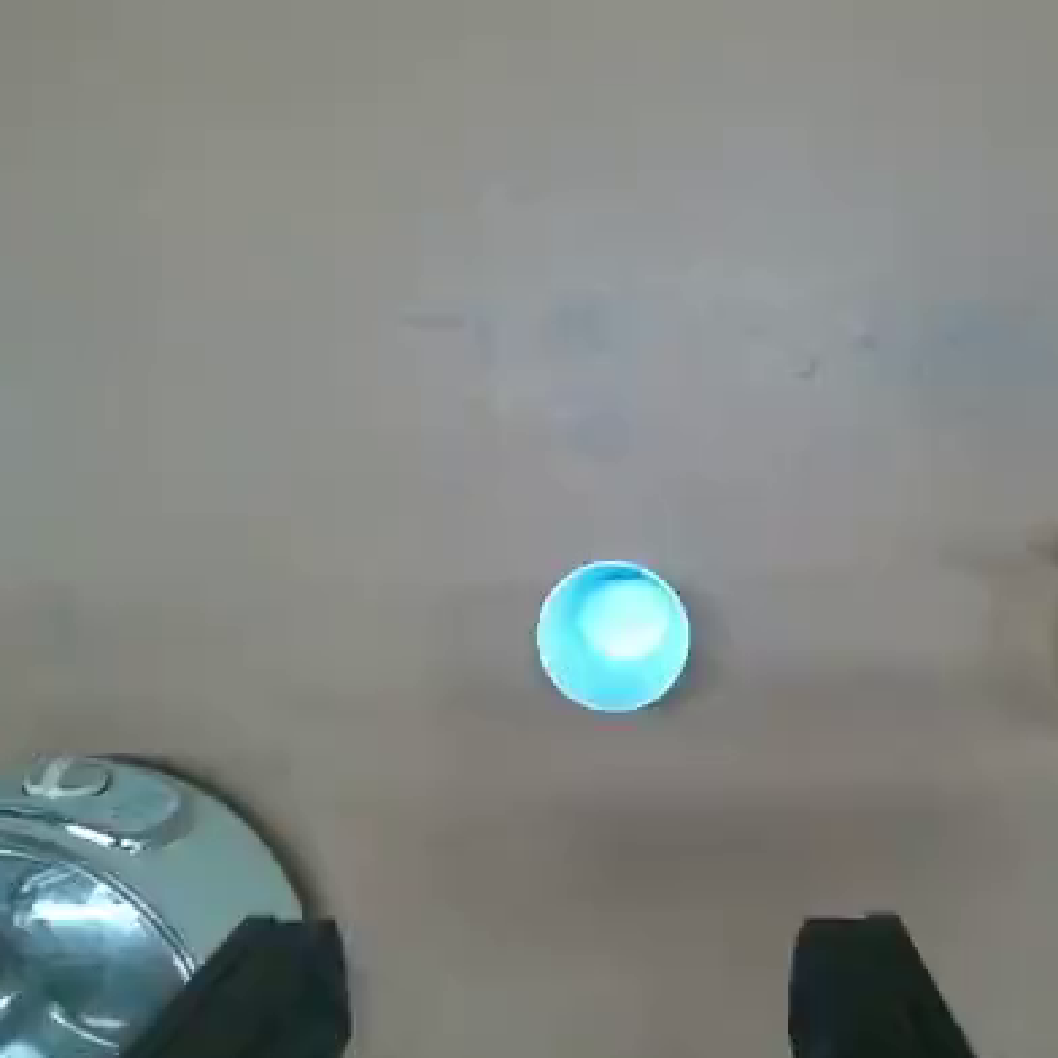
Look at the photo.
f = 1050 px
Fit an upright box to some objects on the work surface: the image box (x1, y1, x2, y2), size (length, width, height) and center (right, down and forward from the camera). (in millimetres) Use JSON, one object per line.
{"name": "blue cup", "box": [537, 561, 691, 713], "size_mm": [79, 78, 49], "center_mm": [49, 57, 580]}

